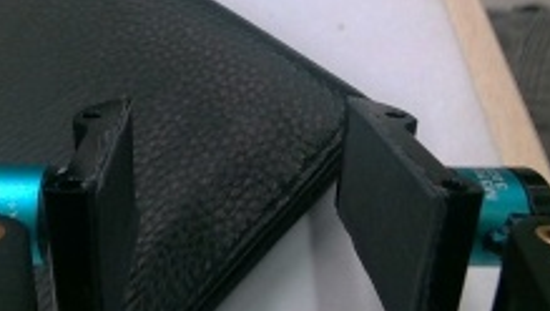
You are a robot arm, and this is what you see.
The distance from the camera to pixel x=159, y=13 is 5.6 inches.
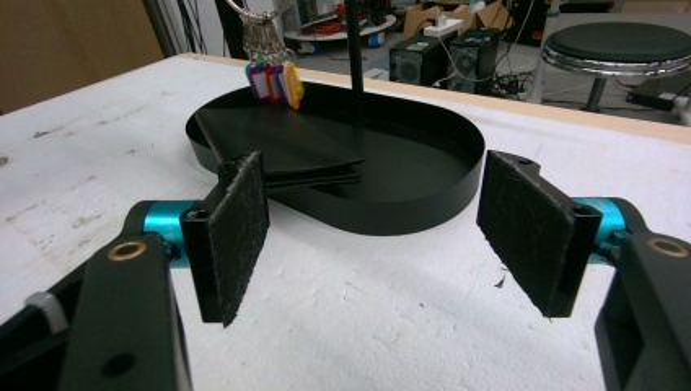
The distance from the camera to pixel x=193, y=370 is 7.1 inches.
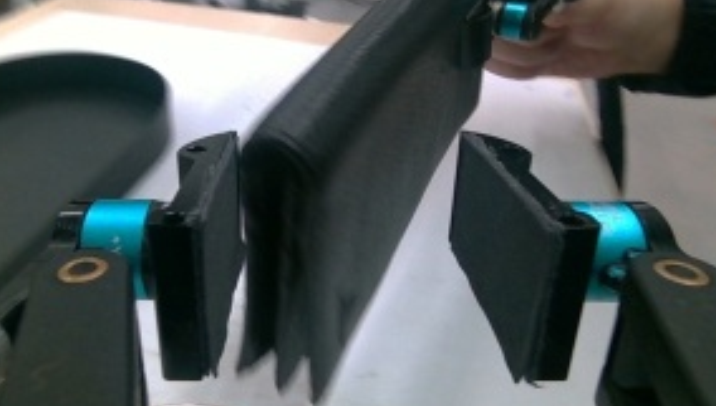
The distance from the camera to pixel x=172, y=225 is 2.9 inches.
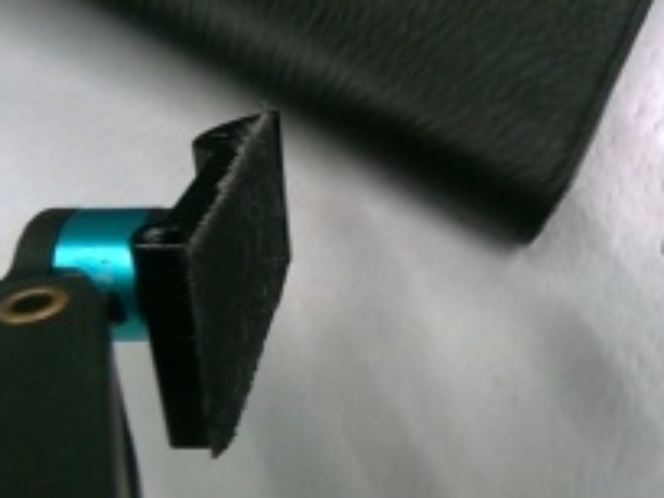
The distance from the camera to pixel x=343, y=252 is 4.8 inches.
